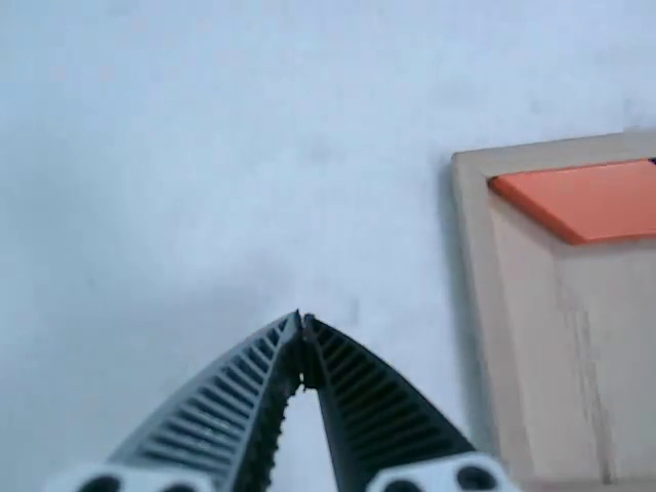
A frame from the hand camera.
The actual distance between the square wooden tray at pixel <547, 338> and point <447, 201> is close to 54 mm.
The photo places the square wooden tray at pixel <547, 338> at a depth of 149 mm.
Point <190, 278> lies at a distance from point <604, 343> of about 137 mm.
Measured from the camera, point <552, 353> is 148 mm away.
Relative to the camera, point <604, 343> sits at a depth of 147 mm.
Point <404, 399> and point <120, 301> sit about 111 mm from each other.
